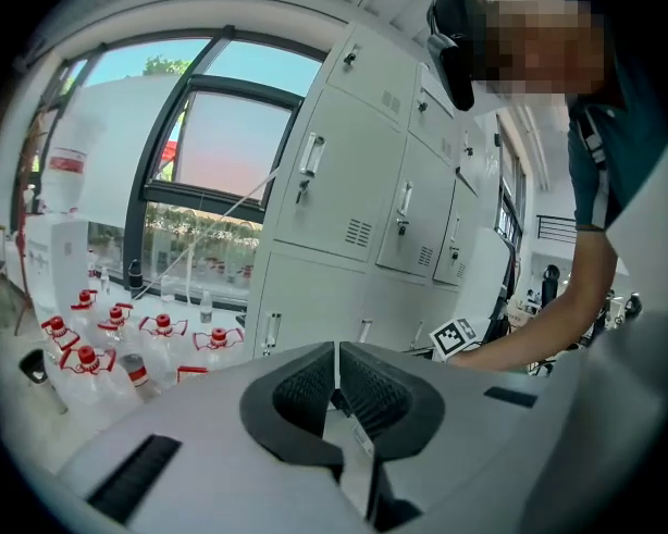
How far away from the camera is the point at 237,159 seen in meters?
0.908

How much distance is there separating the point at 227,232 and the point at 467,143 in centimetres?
151.3

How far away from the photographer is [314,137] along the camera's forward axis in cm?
35.1

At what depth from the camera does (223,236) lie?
102.4 centimetres

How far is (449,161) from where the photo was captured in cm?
52.5

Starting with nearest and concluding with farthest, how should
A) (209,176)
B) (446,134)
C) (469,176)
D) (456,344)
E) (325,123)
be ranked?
(456,344)
(325,123)
(446,134)
(469,176)
(209,176)

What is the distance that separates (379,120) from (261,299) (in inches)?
24.78

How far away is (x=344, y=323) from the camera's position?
511mm

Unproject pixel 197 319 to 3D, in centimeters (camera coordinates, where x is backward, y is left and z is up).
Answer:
(-76.7, 78.6, -30.4)

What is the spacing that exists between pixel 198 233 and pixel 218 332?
691 mm

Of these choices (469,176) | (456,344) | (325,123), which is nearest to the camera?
(456,344)

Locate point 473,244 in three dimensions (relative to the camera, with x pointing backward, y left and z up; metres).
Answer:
(-0.707, -0.737, 0.119)

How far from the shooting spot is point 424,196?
1.681 feet

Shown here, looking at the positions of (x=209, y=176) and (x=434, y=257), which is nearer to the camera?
(x=434, y=257)

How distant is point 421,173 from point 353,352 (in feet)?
2.042

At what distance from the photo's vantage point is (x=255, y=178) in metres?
0.979

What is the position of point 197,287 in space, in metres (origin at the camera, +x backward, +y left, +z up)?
(-1.017, 1.016, -0.157)

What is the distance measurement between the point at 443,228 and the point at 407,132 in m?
0.390

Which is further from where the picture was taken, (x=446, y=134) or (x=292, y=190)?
(x=446, y=134)

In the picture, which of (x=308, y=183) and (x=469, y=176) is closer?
(x=308, y=183)

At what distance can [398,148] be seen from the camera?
43.7 centimetres

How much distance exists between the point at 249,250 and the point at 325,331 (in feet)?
2.965

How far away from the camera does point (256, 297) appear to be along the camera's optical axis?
0.397m
